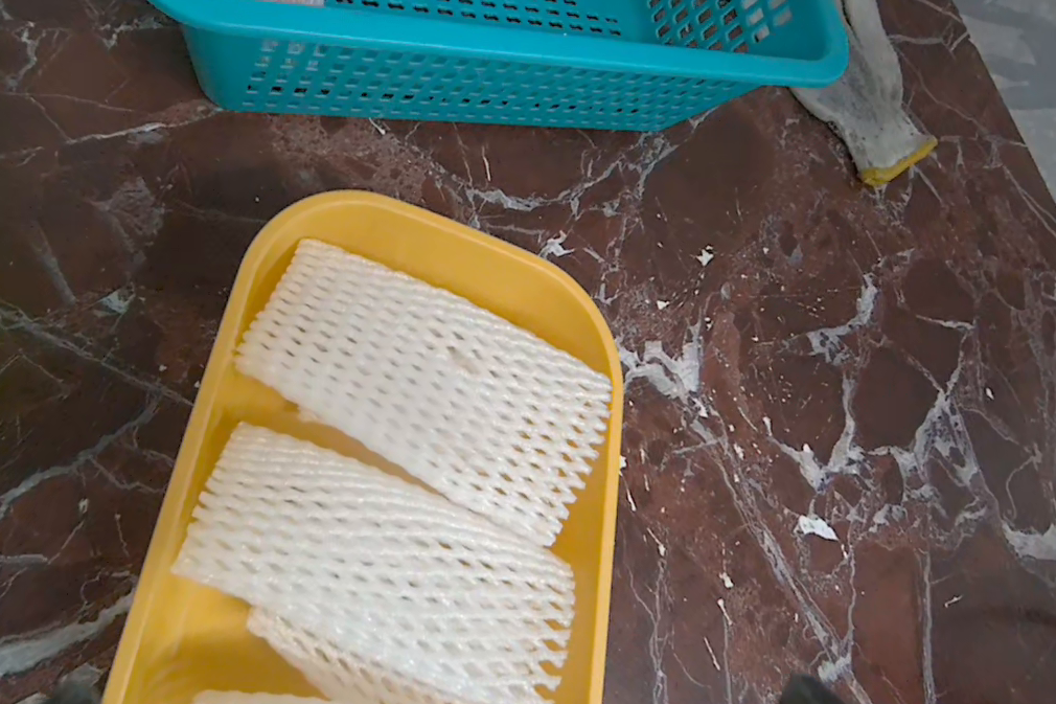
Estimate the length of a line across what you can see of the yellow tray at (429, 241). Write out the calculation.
Physical size ≈ 16.3 cm
Opposite edges: (145, 563), (608, 601)
Size in the image = √((608 - 145)² + (601 - 563)²) = 465 px
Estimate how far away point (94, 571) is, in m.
0.266
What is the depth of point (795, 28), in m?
0.380
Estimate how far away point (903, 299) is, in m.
0.488
